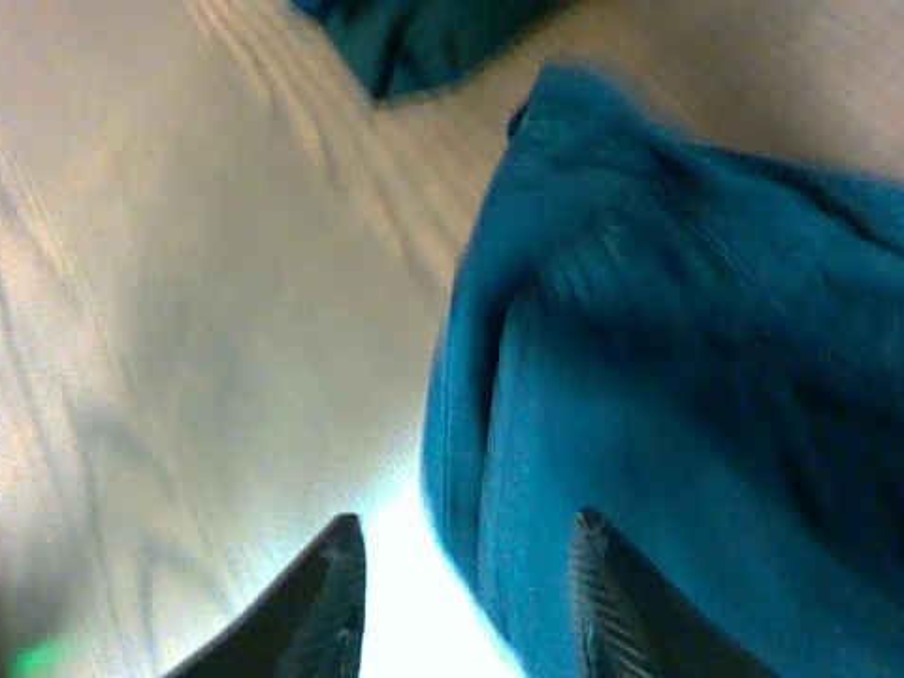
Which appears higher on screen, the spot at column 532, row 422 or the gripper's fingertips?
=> the spot at column 532, row 422
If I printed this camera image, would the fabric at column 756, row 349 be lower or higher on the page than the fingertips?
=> higher
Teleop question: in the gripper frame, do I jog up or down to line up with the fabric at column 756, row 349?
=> down
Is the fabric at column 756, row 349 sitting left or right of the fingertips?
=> right
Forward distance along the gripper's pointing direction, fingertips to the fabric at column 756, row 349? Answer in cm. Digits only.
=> 12.3
